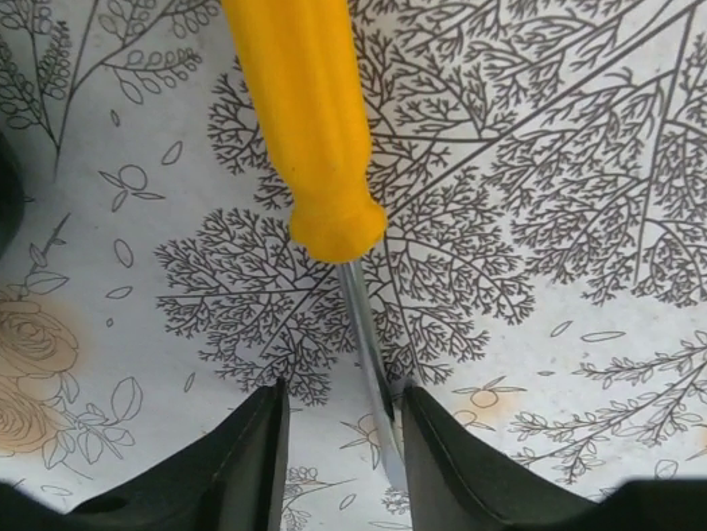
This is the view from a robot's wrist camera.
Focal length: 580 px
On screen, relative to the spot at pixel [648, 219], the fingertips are lower.
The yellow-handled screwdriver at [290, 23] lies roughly 93mm from the fingertips.
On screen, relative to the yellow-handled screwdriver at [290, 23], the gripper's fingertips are lower.
